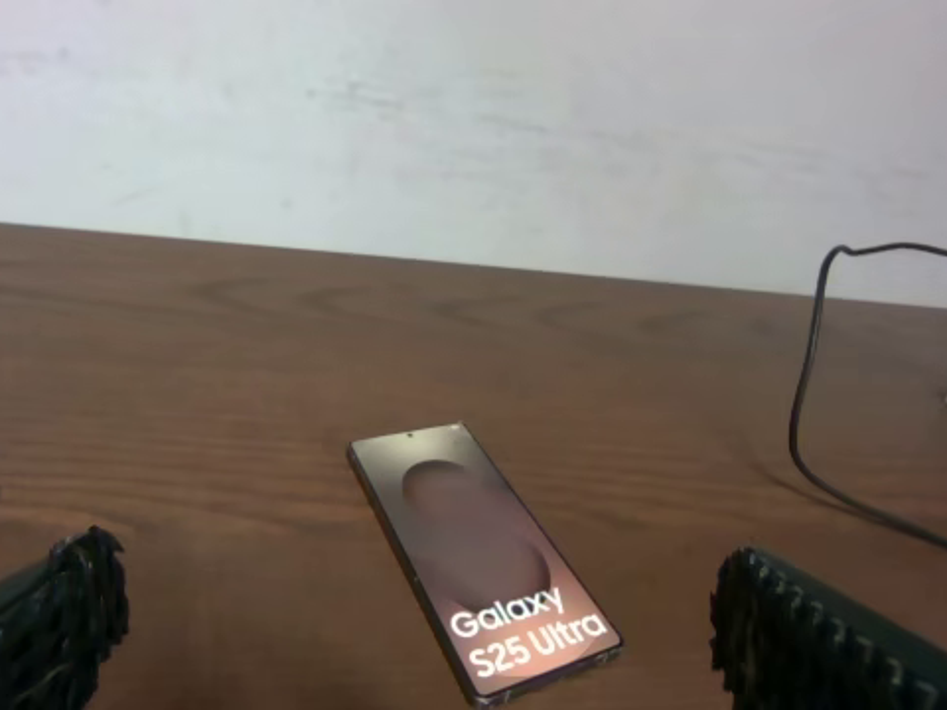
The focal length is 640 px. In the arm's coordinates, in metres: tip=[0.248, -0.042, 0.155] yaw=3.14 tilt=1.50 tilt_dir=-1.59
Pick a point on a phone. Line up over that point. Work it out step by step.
Phone: pixel (523, 630)
Going straight down, the gripper lands: below the image
Error right in the image ≈ 0.074 m
Error up in the image ≈ 0.114 m
Image right, in the arm's axes = (cos(yaw), sin(yaw)) = (cos(3.14), sin(3.14)) = (-1.000, 0.002)
Image up, in the arm's axes = (-sin(yaw), cos(yaw)) = (-0.002, -1.000)
Move = error right × image right + error up × image up = 0.074 × (-1.000, 0.002) + 0.114 × (-0.002, -1.000) = (-0.074, -0.114) m
New position = tip + move = (0.248, -0.042) + (-0.074, -0.114) = (0.174, -0.156) m
Distance to move = √((-0.074)² + (-0.114)²) = 0.136 m
Already lined up (within 0.02 m)? 0.136 ≥ 0.02, so no
